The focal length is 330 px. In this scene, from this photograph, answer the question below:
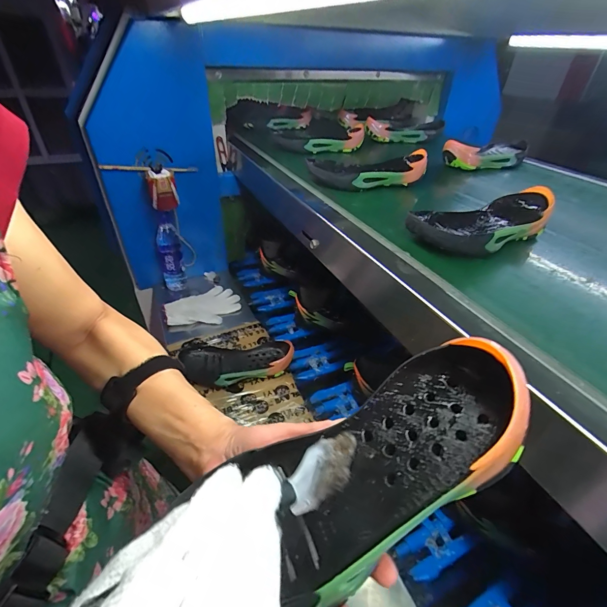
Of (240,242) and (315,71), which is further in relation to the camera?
(240,242)

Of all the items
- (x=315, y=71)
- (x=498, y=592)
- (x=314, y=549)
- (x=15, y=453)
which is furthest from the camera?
(x=315, y=71)

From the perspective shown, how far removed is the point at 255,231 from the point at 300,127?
367 mm

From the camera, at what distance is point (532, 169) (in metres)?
0.791

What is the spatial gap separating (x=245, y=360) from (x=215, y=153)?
1.908 ft

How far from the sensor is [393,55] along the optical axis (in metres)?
1.104

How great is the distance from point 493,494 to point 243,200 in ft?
3.030

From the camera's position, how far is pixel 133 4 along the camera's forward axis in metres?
0.718

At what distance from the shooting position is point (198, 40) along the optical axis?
0.749 metres

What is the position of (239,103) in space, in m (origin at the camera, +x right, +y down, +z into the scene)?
(-0.175, -0.552, 0.916)

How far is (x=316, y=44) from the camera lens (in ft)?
2.536

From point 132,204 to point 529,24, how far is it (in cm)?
101.8

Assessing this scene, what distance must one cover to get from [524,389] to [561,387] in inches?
5.25

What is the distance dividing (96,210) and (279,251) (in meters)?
0.510

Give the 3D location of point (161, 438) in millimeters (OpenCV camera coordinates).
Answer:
(-128, 121, 300)

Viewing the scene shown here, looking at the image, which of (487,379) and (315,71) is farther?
(315,71)

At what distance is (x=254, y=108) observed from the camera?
36.73 inches

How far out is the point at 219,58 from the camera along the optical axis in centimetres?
76.7

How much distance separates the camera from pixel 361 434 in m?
0.236

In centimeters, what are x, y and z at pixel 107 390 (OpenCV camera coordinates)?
(-19.1, 8.5, 32.5)

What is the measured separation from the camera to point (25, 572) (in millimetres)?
226

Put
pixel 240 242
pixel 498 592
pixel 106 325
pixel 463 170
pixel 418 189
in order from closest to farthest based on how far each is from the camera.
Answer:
pixel 106 325 → pixel 498 592 → pixel 418 189 → pixel 463 170 → pixel 240 242

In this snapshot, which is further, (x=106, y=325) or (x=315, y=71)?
(x=315, y=71)
